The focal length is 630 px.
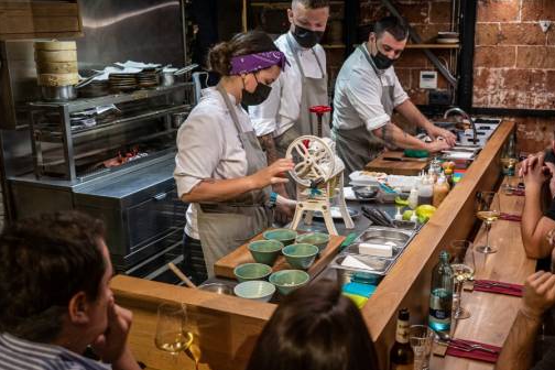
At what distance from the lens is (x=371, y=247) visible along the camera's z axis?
260 centimetres

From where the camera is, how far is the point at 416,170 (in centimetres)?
424

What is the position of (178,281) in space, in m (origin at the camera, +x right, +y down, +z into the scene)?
(-0.77, 0.76, 4.98)

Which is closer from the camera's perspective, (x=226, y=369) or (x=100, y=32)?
(x=226, y=369)

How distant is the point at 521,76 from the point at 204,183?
4.49 metres

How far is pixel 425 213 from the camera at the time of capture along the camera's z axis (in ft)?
10.2

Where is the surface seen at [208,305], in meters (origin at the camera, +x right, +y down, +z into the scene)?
(-0.22, 0.39, 2.04)

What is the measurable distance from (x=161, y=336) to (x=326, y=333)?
2.91ft

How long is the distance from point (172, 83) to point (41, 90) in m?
1.15

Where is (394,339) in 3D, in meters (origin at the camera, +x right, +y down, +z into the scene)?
(0.38, 0.50, 2.04)

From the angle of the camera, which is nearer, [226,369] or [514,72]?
[226,369]

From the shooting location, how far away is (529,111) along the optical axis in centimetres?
624

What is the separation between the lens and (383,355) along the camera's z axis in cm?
194

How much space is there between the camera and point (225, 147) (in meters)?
2.97

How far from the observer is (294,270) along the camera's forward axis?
2419mm

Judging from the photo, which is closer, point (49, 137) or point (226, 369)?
point (226, 369)

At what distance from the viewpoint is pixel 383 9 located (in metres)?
6.48

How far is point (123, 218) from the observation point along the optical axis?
175 inches

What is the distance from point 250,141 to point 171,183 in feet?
6.20

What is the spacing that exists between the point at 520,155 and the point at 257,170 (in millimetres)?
3998

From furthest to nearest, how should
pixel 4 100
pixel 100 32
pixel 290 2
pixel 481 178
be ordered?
pixel 290 2
pixel 100 32
pixel 4 100
pixel 481 178

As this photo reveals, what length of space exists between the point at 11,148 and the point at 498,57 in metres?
4.58

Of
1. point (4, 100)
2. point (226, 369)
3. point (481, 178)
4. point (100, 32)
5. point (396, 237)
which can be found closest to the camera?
point (226, 369)
